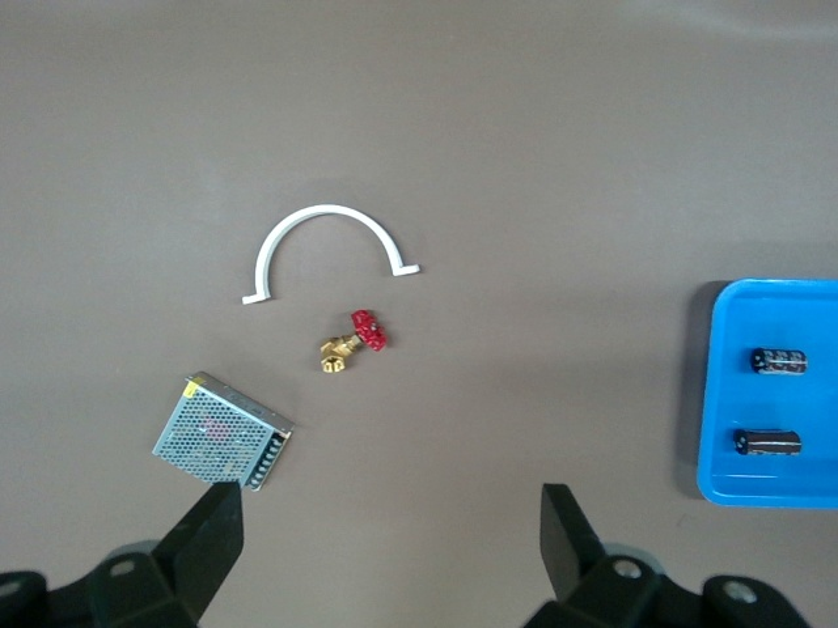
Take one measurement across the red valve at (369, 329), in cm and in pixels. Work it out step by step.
Real size ≈ 4.9 cm
Endpoints: (353, 313), (385, 345)
Size in the image = √((385 − 353)² + (345 − 313)²) = 45 px
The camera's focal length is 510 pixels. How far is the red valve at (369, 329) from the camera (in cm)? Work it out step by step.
Depth = focal length × real size / size in the image = 510 × 4.9 / 45 = 55.5 cm
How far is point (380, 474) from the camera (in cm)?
61.3
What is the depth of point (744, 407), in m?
0.599
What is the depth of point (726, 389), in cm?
59.7
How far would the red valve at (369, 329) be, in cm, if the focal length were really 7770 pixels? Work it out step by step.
Depth = focal length × real size / size in the image = 7770 × 4.9 / 45 = 846.1 cm
